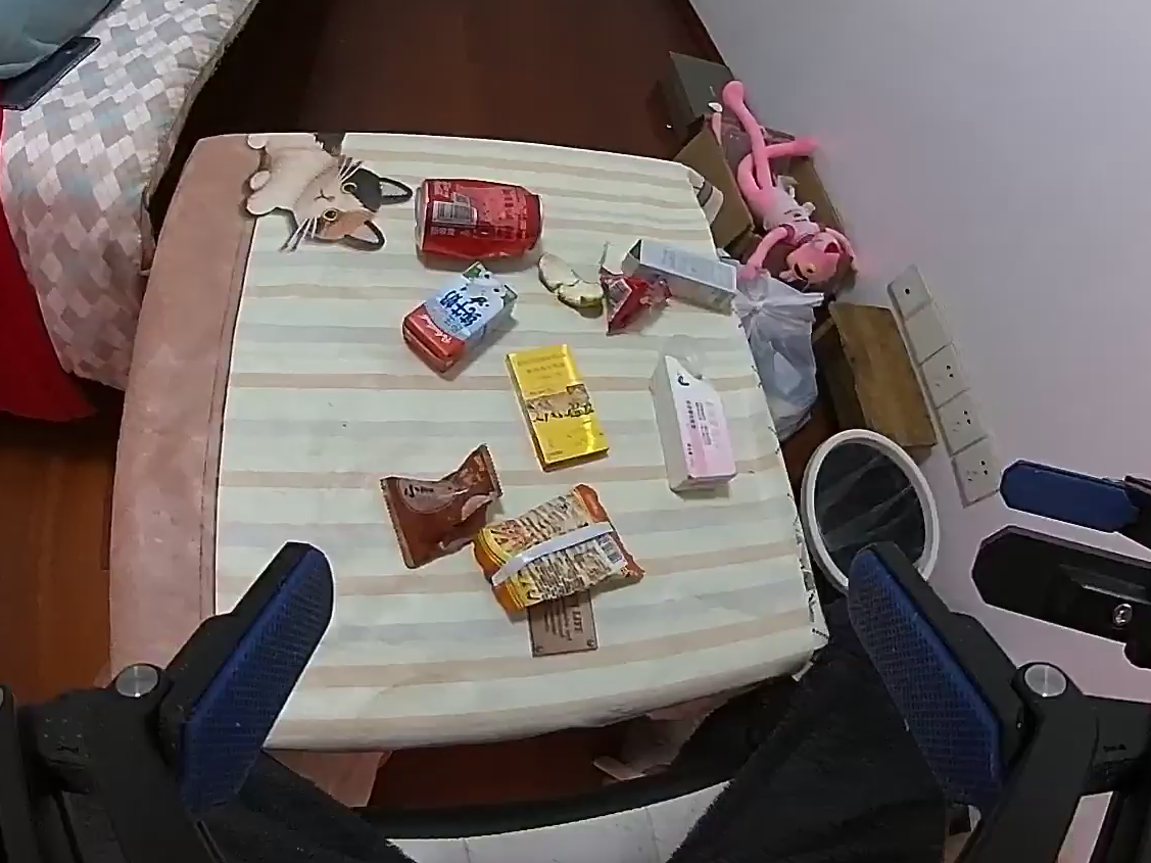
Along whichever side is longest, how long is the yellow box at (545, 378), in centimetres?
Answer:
9.9 centimetres
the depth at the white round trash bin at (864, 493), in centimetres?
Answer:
89.8 centimetres
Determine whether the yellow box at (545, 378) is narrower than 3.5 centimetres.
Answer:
no
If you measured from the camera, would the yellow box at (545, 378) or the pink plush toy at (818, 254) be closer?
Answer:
the yellow box
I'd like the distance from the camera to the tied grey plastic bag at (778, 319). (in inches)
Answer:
42.2 inches
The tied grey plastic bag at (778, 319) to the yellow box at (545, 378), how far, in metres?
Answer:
0.677 metres
